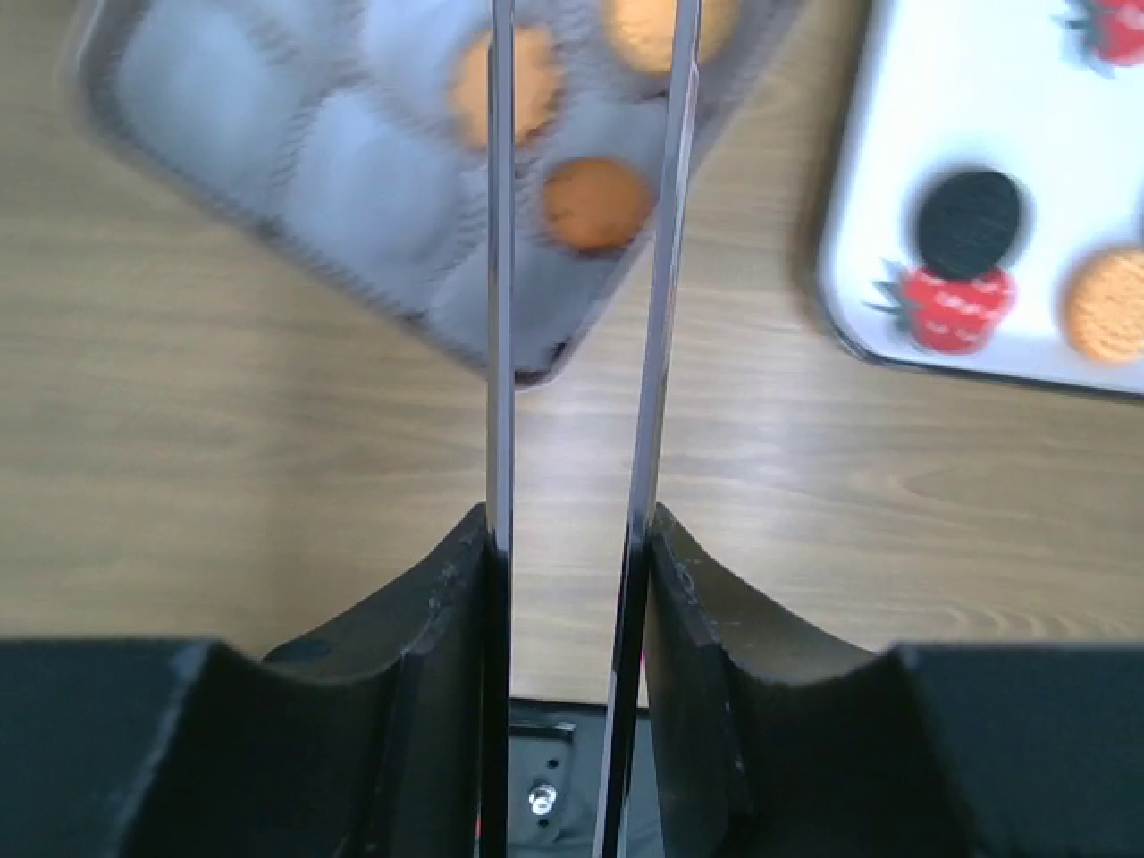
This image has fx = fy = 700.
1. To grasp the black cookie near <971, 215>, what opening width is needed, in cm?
4.5 cm
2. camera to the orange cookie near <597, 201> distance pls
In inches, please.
10.4 in
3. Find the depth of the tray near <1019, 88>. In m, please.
0.284 m
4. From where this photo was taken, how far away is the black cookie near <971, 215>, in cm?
28.6 cm
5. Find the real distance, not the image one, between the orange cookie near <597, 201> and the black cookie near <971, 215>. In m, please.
0.157 m
